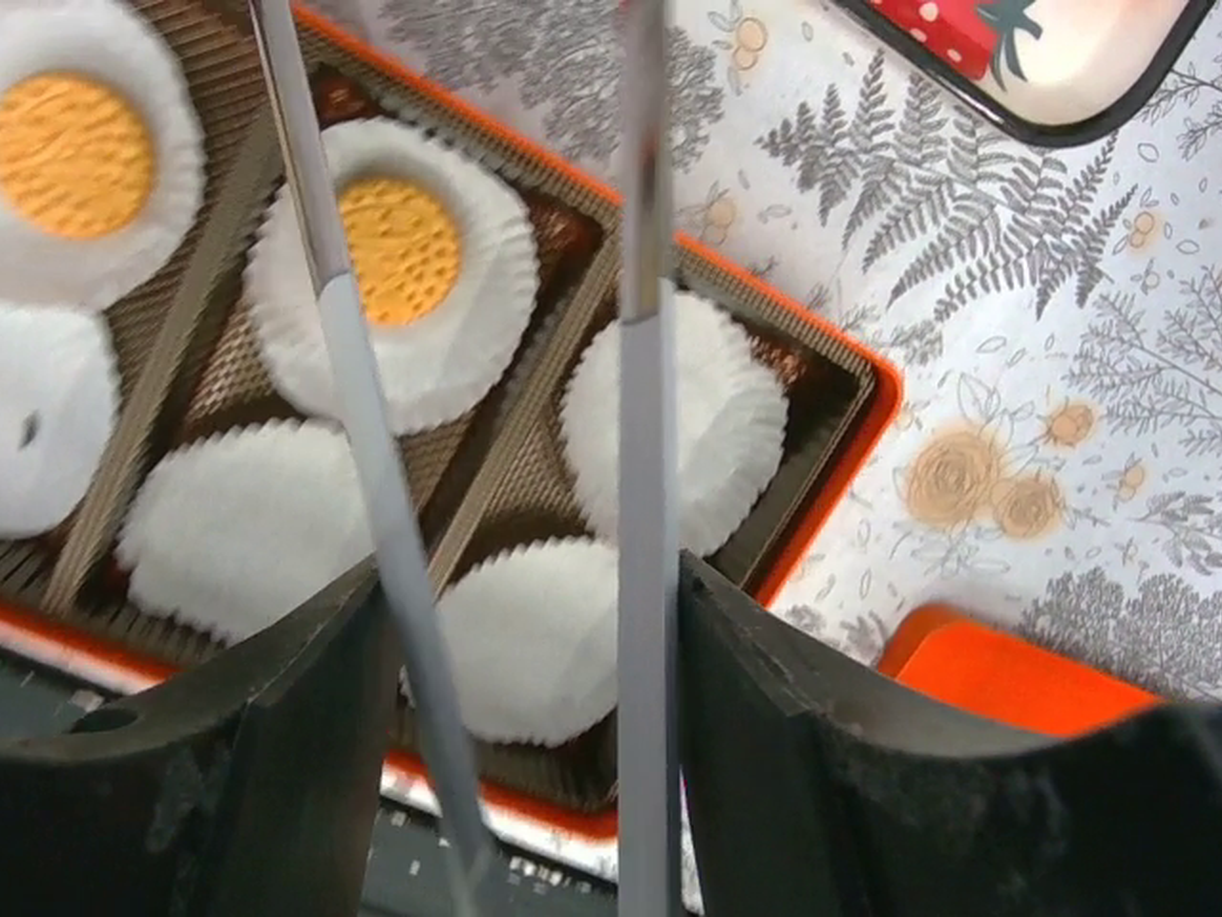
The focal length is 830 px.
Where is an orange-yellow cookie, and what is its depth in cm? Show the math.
Position in the image: (69, 134)
Endpoints: (35, 224), (104, 86)
Span in the image = sqrt((104 - 35)**2 + (224 - 86)**2) = 154 px
Physical span ~ 4.7 cm
Distance from the camera = focal length * physical span / span in the image = 830 * 4.7 / 154 = 25.3 cm
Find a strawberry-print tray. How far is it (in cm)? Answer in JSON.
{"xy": [1058, 65], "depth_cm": 29.9}
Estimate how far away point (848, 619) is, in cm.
36.0
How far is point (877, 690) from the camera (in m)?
0.08
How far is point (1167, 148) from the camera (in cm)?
32.0
